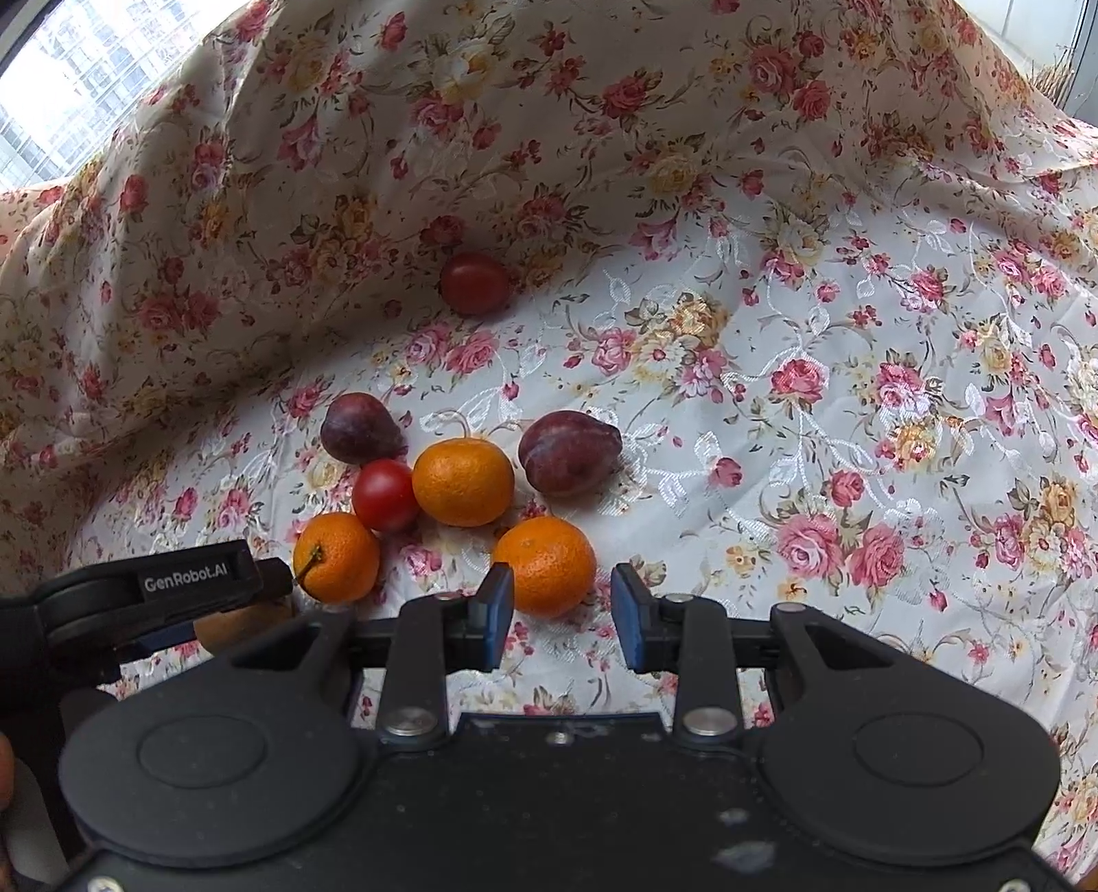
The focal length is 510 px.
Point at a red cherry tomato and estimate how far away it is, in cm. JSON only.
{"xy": [383, 497], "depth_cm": 21.8}
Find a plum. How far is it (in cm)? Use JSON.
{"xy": [569, 450], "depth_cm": 20.6}
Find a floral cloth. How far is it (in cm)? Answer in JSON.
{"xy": [795, 243], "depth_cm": 25.4}
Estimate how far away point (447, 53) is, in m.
0.173
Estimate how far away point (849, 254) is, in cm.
24.8
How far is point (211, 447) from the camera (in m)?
0.287
